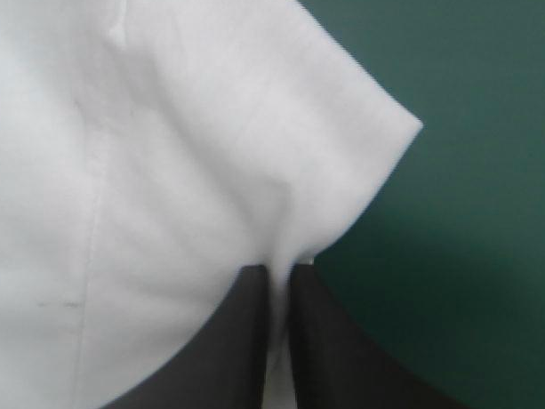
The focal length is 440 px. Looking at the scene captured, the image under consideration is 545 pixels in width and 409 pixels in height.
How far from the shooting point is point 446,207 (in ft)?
0.35

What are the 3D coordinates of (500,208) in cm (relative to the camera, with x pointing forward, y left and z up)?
(10.6, -5.4, -0.1)

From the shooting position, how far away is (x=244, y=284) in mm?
106

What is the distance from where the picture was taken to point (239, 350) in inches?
3.12

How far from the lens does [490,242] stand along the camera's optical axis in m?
0.11

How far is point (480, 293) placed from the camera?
0.365 ft

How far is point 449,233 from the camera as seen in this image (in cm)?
10.8

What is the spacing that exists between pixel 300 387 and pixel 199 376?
37mm

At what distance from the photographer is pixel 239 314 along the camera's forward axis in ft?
0.30

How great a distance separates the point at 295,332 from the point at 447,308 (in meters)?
0.04

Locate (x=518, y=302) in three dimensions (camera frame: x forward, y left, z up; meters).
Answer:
(0.110, -0.060, -0.024)

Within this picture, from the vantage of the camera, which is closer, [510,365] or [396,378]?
[396,378]

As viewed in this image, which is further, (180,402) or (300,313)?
(300,313)

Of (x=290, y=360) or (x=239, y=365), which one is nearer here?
(x=239, y=365)

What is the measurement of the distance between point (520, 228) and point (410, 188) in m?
0.03

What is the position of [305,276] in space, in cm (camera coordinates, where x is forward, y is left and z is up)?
(10.9, -0.8, -1.8)

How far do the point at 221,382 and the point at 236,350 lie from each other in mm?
10

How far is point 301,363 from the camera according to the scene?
0.10 m

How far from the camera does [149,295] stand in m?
0.14

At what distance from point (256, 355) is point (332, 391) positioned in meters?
0.03

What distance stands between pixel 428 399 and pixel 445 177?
57 mm
